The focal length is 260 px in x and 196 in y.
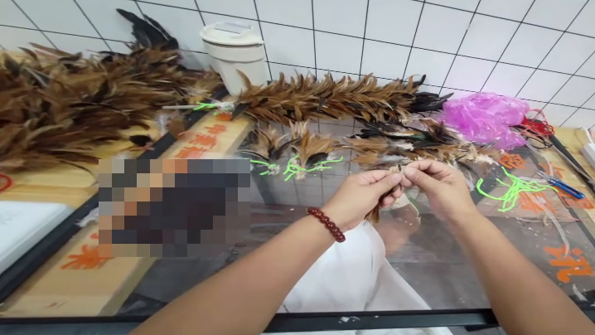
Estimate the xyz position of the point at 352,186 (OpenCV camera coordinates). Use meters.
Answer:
(0.062, 0.030, 0.315)

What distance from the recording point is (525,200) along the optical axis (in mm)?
349

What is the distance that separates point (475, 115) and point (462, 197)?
311mm

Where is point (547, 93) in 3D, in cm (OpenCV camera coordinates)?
(59.0, -24.9, 47.3)

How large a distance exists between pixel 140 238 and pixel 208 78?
427mm

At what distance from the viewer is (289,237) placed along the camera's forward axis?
29.0 cm

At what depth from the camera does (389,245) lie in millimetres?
1001

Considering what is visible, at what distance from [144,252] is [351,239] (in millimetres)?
253

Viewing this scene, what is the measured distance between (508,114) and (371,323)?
553mm

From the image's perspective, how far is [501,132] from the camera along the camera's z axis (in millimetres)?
434

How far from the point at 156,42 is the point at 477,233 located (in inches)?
28.22

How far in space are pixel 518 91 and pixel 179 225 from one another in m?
0.74

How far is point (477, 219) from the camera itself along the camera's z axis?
0.26 meters

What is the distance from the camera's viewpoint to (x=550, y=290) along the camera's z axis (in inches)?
7.48

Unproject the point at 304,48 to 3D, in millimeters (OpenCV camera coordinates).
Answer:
(15, -328, 585)

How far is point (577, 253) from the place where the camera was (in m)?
0.27

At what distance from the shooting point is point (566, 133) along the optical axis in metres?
0.53

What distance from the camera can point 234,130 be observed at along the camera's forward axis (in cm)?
54.2
